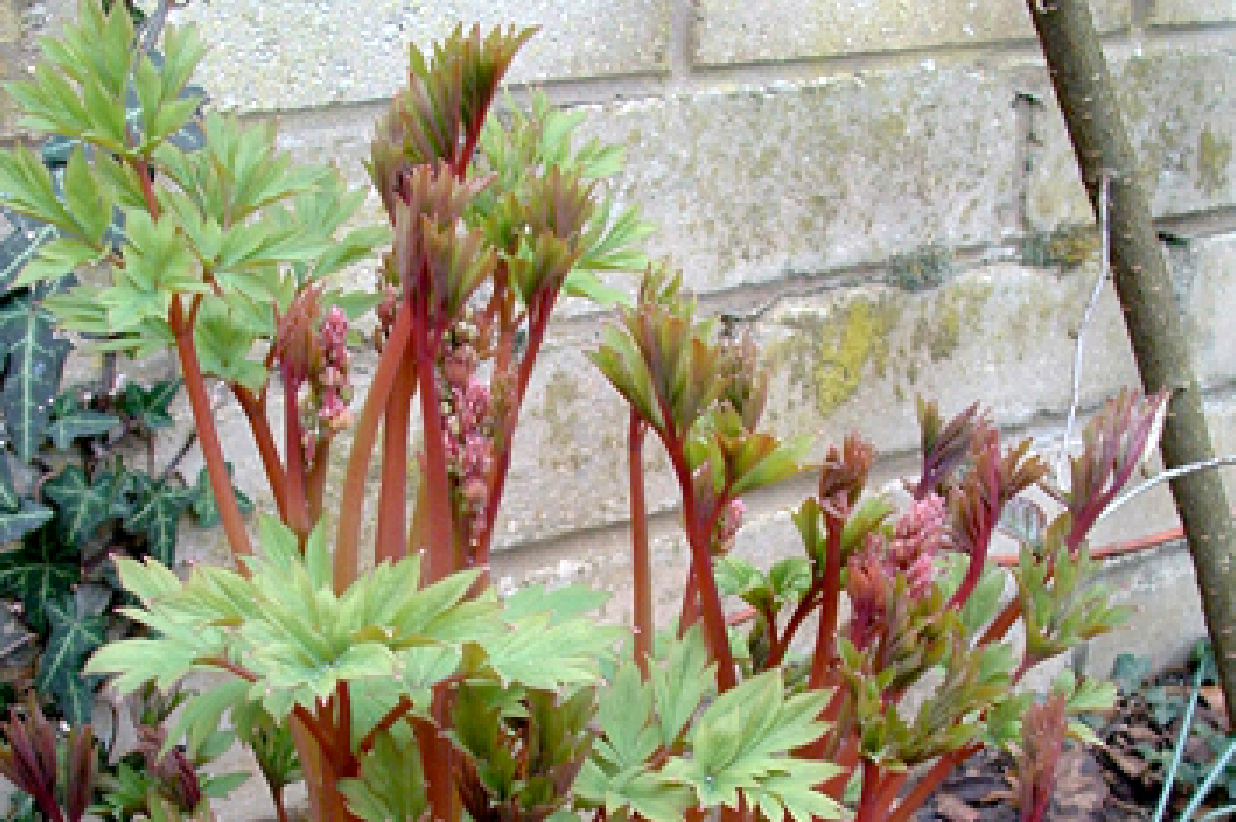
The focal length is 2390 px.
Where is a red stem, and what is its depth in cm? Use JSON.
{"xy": [365, 449], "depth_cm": 60.6}
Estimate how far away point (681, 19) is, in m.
0.852
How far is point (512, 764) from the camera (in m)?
0.547
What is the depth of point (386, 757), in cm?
57.7
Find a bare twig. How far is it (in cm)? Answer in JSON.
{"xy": [1087, 316], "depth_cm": 82.2}
